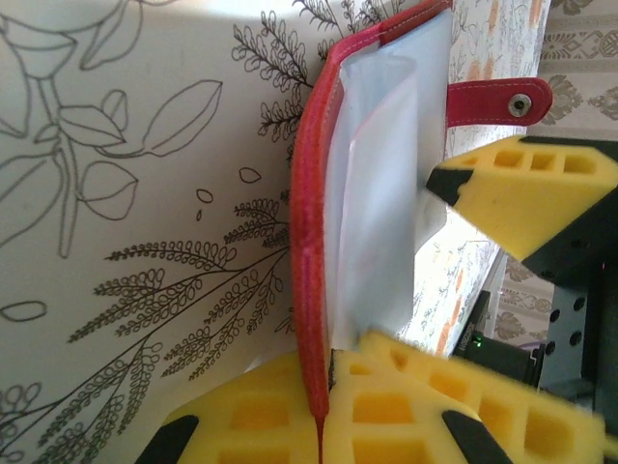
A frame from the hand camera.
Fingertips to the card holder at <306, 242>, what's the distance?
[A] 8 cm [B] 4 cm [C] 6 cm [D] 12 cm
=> [B] 4 cm
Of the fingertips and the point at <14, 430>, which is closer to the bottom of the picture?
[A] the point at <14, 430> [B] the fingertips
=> [A] the point at <14, 430>
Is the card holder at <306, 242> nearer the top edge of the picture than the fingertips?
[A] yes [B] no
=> [A] yes
